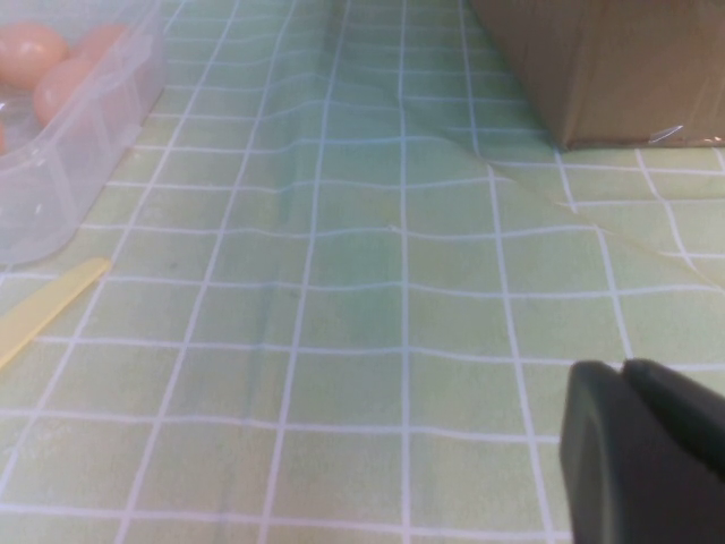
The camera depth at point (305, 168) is 39.1 centimetres.
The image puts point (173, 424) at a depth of 26.3 centimetres.
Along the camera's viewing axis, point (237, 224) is 35.6 centimetres out.
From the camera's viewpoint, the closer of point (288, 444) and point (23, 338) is point (288, 444).
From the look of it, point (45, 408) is 27.0 centimetres from the camera.
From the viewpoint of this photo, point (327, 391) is 27.1 centimetres away.
